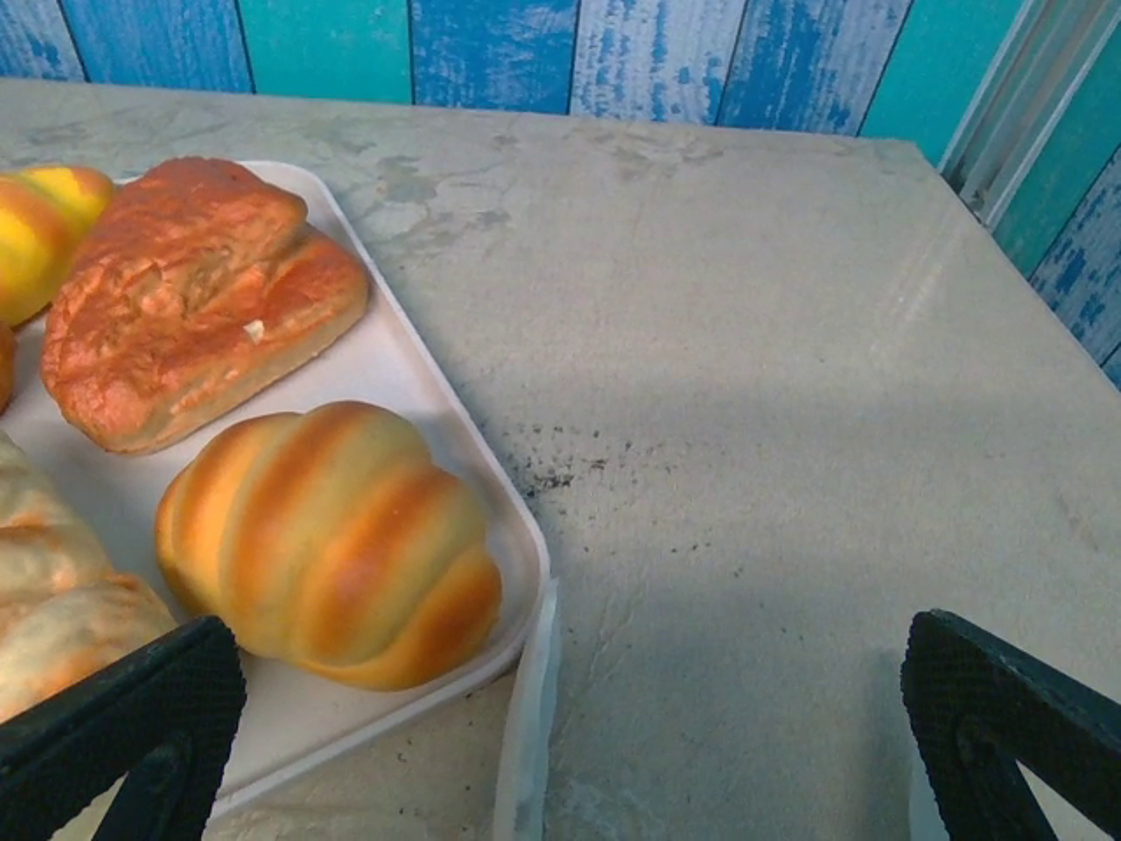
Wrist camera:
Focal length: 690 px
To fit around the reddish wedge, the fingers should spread 0.10 metres.
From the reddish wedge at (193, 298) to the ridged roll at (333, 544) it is 0.12 metres.
